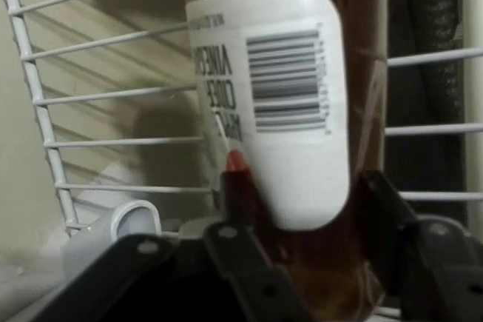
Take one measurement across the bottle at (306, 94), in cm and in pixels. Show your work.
Real span ≈ 5.4 cm
Endpoints: (199, 94), (384, 94)
Apparent span = 384 − 199 = 185 px
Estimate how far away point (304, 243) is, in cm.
15.7
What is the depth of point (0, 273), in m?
0.32
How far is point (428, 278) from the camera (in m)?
0.10
